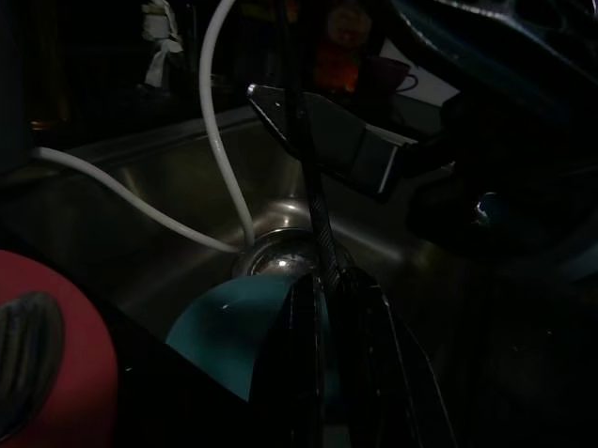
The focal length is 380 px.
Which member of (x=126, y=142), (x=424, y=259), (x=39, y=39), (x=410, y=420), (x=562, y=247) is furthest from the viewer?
(x=424, y=259)

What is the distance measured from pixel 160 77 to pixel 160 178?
0.390 feet

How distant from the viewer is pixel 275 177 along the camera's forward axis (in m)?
0.644

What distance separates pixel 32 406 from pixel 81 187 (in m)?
0.256

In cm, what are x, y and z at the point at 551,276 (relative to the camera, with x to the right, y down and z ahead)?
(8.4, 1.8, 12.6)

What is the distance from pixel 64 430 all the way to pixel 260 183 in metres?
0.508

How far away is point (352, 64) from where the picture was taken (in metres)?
0.691

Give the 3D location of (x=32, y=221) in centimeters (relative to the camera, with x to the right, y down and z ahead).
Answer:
(-22.6, -0.2, 32.4)

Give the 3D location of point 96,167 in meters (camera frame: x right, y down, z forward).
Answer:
(-0.192, -0.054, 0.363)

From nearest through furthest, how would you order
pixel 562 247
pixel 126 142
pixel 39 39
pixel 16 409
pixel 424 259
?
pixel 562 247 → pixel 16 409 → pixel 39 39 → pixel 126 142 → pixel 424 259

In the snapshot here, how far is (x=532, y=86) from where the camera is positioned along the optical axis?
76 millimetres

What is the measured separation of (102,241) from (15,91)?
163 mm

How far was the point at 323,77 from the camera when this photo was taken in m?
0.698

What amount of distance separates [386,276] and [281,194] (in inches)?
8.84

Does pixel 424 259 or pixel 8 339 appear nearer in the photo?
pixel 8 339

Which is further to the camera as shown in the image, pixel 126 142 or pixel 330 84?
pixel 330 84

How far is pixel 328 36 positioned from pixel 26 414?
674mm

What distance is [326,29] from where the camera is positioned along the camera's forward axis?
2.170 ft

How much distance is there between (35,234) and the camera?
1.075 feet

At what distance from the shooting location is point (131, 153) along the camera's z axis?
414 mm

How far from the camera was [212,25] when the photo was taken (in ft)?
1.215

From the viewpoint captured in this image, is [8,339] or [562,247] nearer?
[562,247]

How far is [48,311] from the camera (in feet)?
0.593
